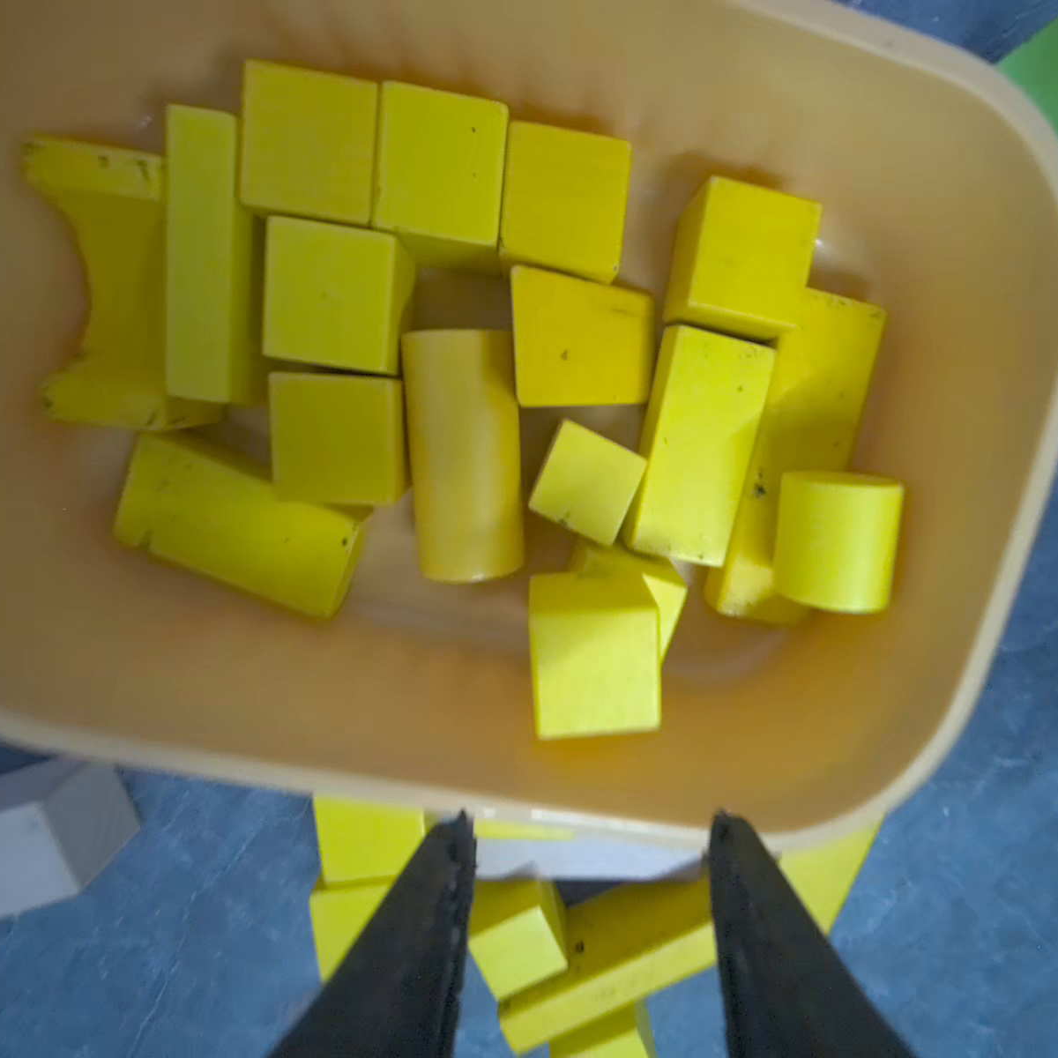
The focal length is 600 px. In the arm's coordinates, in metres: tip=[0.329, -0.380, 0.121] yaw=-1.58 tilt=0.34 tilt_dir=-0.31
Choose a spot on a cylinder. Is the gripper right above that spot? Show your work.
Cylinder: pixel (461, 398)
Where the gripper would land: (559, 733)
Offset right in the image ~ -0.022 m
Offset up in the image ~ 0.071 m
Image right, in the arm's axes = (cos(yaw), sin(yaw)) = (cos(-1.58), sin(-1.58)) = (-0.009, -1.000)
Image up, in the arm's axes = (-sin(yaw), cos(yaw)) = (1.000, -0.009)
Move = offset right * image right + offset up * image up = -0.022 * (-0.009, -1.000) + 0.071 * (1.000, -0.009) = (0.071, 0.021) m
Target = tip + move = (0.329, -0.380) + (0.071, 0.021) = (0.400, -0.359) m
Distance to move = sqrt(0.071**2 + 0.021**2) = 0.074 m
Lined up (within 0.02 m)? 0.074 >= 0.02, so no
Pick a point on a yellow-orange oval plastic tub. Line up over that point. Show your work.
Yellow-orange oval plastic tub: pixel (73, 648)
Where the gripper would land: (559, 733)
Offset right in the image ~ -0.111 m
Offset up in the image ~ 0.017 m
Image right, in the arm's axes = (cos(yaw), sin(yaw)) = (cos(-1.58), sin(-1.58)) = (-0.009, -1.000)
Image up, in the arm's axes = (-sin(yaw), cos(yaw)) = (1.000, -0.009)
Move = offset right * image right + offset up * image up = -0.111 * (-0.009, -1.000) + 0.017 * (1.000, -0.009) = (0.018, 0.111) m
Target = tip + move = (0.329, -0.380) + (0.018, 0.111) = (0.347, -0.269) m
Distance to move = sqrt(0.018**2 + 0.111**2) = 0.112 m
Lined up before the move (within 0.02 m)? 0.112 >= 0.02, so no
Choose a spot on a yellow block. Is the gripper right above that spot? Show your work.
Yellow block: pixel (203, 512)
Where the gripper would land: (559, 733)
Offset right in the image ~ -0.092 m
Offset up in the image ~ 0.043 m
Image right, in the arm's axes = (cos(yaw), sin(yaw)) = (cos(-1.58), sin(-1.58)) = (-0.009, -1.000)
Image up, in the arm's axes = (-sin(yaw), cos(yaw)) = (1.000, -0.009)
Move = offset right * image right + offset up * image up = -0.092 * (-0.009, -1.000) + 0.043 * (1.000, -0.009) = (0.044, 0.092) m
Target = tip + move = (0.329, -0.380) + (0.044, 0.092) = (0.373, -0.288) m
Distance to move = sqrt(0.044**2 + 0.092**2) = 0.102 m
Lined up (within 0.02 m)? 0.102 >= 0.02, so no
